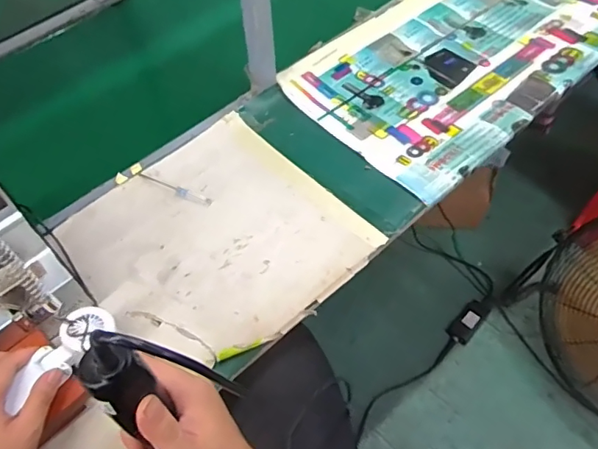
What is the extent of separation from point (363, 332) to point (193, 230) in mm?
872

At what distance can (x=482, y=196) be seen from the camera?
4.669 ft

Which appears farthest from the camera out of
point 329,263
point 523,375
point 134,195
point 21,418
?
point 523,375

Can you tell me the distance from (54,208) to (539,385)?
1.20 m

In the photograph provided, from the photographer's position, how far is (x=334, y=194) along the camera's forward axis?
0.72 meters

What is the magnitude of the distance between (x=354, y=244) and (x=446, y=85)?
1.140 feet

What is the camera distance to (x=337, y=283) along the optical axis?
633 millimetres

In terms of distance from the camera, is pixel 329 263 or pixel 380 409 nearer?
pixel 329 263

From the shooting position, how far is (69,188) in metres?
0.78

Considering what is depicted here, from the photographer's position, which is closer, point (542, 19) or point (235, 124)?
point (235, 124)

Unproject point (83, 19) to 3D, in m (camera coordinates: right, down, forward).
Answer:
(-0.444, -0.422, 1.034)

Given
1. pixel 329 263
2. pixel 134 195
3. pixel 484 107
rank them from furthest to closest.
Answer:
pixel 484 107 > pixel 134 195 > pixel 329 263

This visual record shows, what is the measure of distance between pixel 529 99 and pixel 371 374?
2.774 feet

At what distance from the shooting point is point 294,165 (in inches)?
29.62

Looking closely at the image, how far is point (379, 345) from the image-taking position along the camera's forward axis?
1441mm

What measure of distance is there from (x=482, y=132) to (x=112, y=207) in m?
0.55

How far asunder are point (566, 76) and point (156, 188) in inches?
26.09

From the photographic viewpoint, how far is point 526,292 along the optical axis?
4.865ft

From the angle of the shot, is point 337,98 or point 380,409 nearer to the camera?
point 337,98

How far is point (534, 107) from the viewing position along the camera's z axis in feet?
2.72

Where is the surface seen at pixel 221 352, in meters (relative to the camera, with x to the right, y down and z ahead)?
(-0.090, 0.146, 0.580)

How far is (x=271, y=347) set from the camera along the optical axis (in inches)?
24.24

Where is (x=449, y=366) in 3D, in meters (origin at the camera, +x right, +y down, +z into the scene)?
(0.410, 0.387, 1.413)
